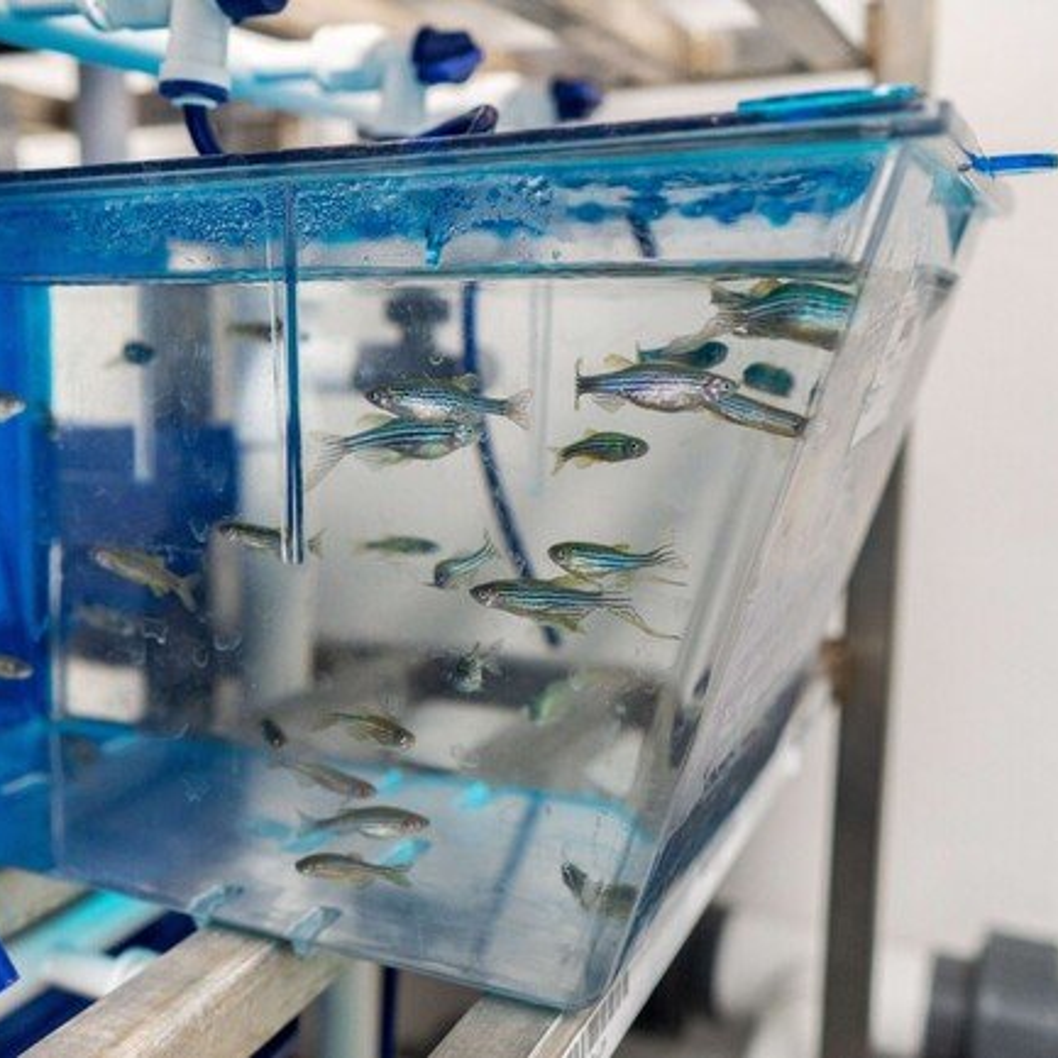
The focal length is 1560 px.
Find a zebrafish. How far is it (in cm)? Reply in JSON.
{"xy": [560, 604], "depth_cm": 28.3}
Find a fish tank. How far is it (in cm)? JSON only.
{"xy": [353, 511], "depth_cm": 30.1}
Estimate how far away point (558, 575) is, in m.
0.284
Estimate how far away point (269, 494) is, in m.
0.305
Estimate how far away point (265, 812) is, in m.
0.324
